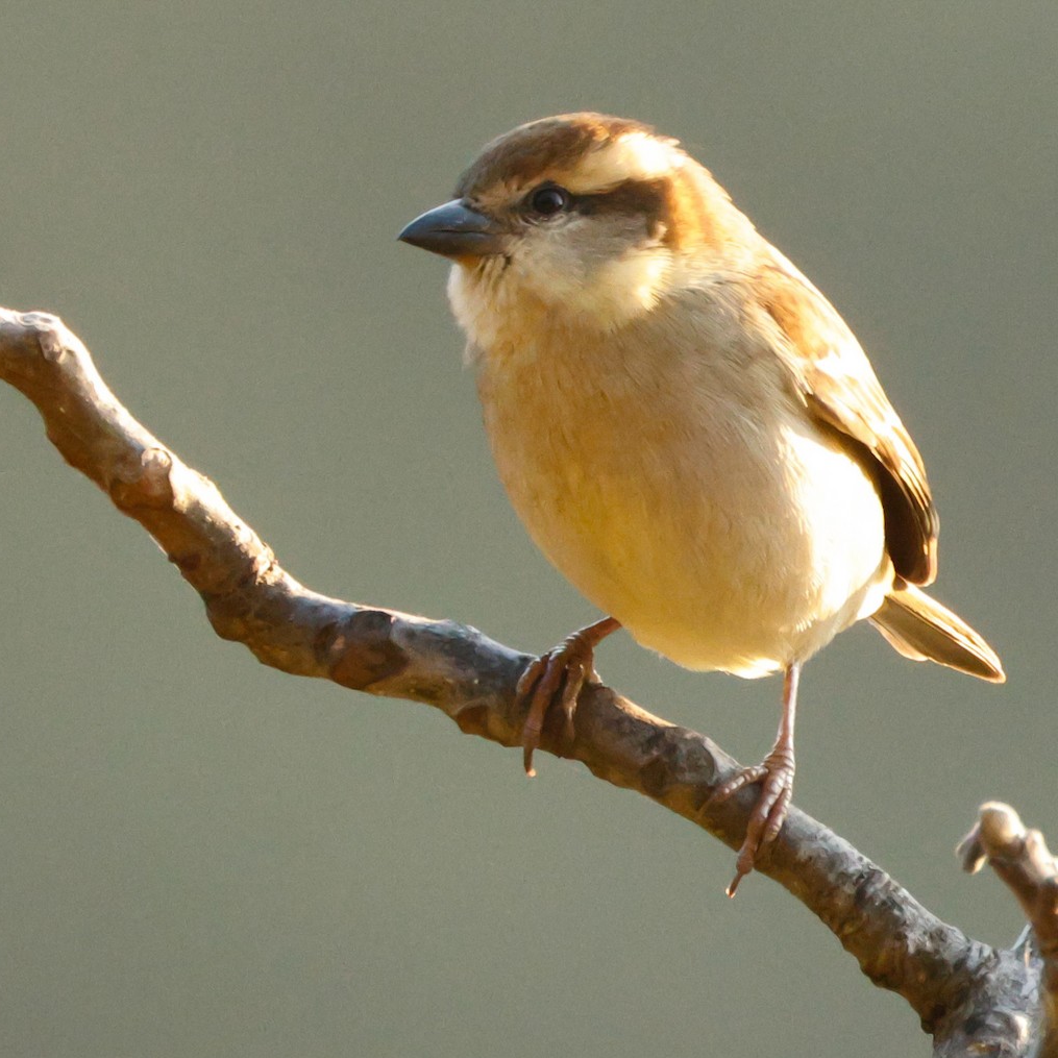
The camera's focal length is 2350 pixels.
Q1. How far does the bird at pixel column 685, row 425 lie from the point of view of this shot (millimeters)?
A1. 326

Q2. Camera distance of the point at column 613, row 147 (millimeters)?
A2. 342

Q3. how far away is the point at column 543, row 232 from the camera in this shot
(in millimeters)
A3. 335

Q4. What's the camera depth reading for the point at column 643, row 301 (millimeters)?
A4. 334

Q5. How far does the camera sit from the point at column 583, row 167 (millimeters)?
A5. 338

